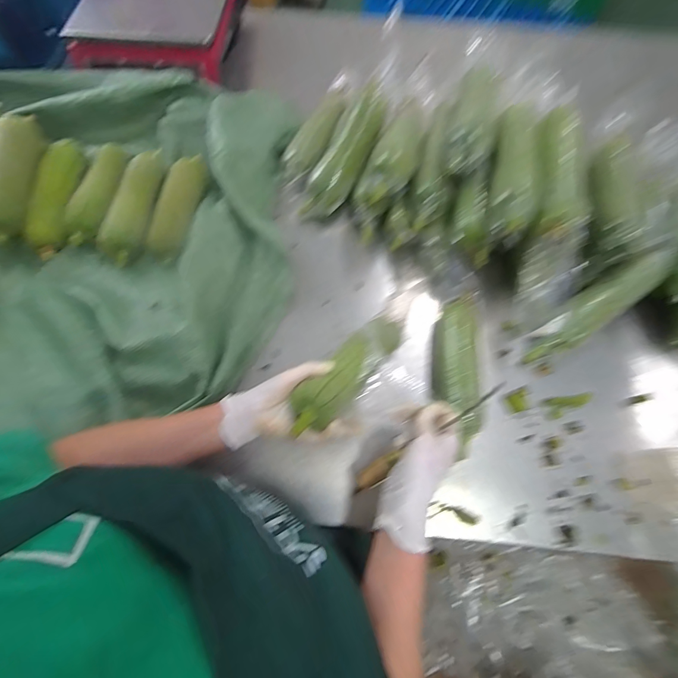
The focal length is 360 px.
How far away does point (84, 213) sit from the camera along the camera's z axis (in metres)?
0.608

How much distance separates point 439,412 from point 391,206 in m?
0.361

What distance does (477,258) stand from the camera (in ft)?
1.775

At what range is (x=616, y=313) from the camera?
52.2 centimetres

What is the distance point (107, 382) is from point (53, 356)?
0.137 meters

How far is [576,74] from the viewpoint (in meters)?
0.791

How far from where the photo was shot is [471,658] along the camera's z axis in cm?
68.1

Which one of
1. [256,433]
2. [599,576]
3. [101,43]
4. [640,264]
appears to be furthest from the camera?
[101,43]

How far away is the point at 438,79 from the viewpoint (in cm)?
66.8

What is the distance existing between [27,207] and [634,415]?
990 mm

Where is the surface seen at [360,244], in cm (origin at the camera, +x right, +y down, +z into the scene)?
(3.7, -16.7, 64.5)

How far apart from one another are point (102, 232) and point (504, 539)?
2.450 feet

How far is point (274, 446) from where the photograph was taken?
50.9cm

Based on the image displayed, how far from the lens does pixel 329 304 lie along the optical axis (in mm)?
598

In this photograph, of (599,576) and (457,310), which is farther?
(599,576)

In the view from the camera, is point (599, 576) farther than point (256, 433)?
Yes

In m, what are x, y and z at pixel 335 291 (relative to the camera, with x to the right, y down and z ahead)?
(-0.005, -0.080, 0.605)

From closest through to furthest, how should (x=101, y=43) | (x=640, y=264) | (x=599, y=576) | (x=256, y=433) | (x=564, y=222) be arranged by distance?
(x=256, y=433), (x=564, y=222), (x=640, y=264), (x=599, y=576), (x=101, y=43)

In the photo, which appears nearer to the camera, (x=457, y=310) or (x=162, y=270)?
(x=457, y=310)

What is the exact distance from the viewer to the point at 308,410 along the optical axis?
1.375ft

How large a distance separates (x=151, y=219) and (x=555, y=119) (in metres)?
0.638

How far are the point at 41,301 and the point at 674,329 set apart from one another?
3.184ft

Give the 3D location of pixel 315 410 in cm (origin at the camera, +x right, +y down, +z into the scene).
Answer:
(-2.7, 8.2, 41.7)
